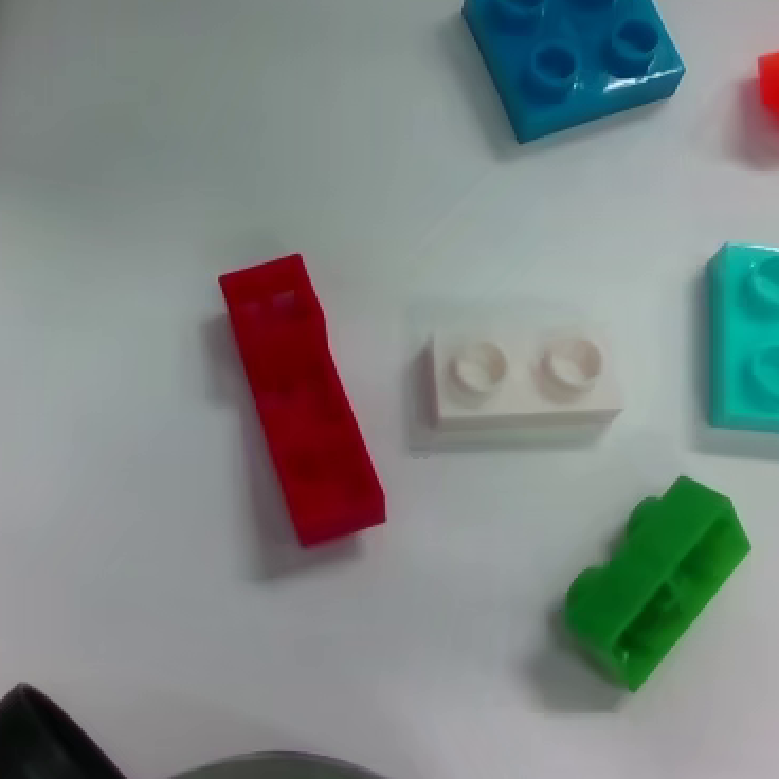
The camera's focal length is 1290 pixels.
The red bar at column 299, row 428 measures 0.6 in across.
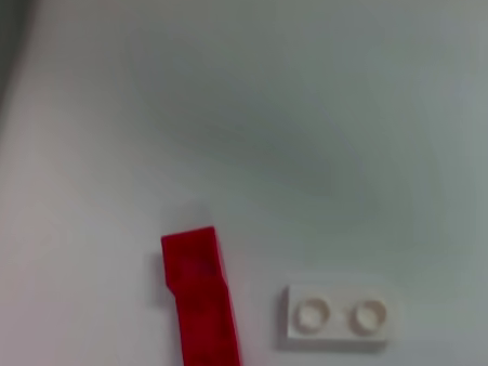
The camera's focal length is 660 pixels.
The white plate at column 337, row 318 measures 0.6 in across.
